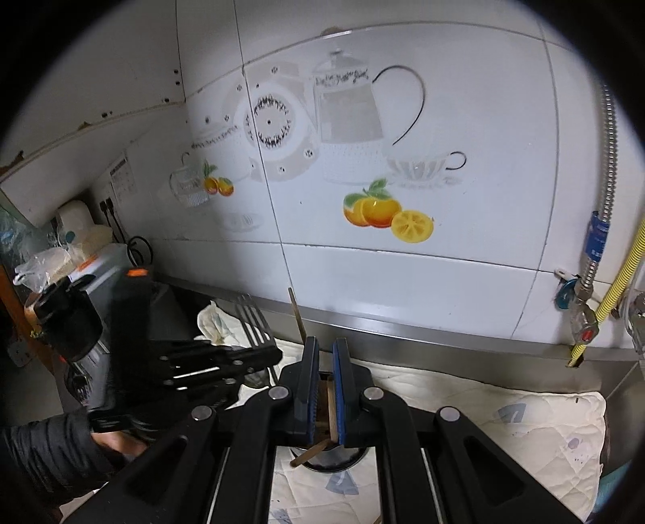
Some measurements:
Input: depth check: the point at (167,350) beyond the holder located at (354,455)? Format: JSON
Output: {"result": false}
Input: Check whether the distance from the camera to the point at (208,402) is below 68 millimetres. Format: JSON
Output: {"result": false}
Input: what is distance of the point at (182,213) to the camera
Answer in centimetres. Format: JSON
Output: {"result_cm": 40.4}
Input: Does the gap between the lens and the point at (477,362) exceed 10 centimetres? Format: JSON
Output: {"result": true}
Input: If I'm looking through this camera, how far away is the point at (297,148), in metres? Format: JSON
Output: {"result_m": 0.250}
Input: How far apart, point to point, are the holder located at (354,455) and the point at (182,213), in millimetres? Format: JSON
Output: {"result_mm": 492}
